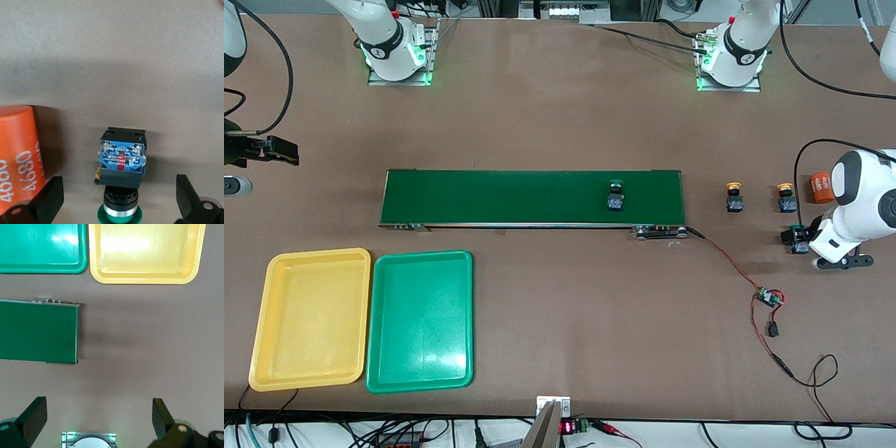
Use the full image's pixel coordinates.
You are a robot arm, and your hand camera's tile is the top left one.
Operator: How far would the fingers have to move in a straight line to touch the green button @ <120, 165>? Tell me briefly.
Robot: Measured from the fingertips, the green button @ <120, 165> is 1.1 in away.
